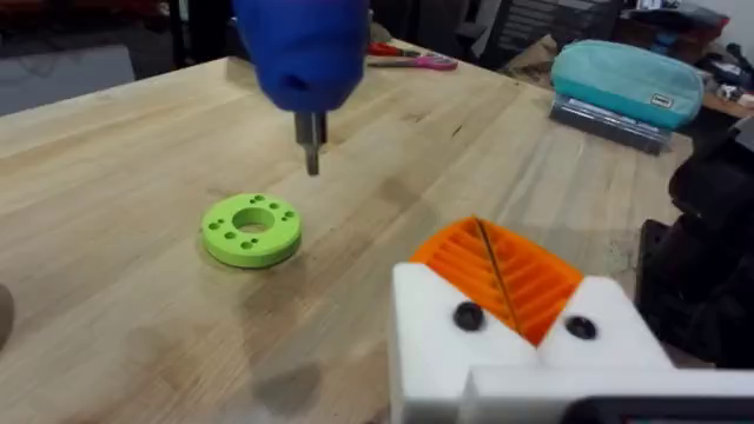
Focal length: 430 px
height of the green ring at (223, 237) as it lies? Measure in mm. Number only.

22

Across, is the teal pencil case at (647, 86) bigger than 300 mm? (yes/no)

No.

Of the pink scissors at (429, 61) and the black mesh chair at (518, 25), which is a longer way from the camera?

black mesh chair

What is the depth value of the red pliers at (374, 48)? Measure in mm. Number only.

883

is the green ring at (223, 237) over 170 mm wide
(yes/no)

No.

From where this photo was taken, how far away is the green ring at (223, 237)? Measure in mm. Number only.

373

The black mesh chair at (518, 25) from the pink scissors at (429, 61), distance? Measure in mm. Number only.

1061

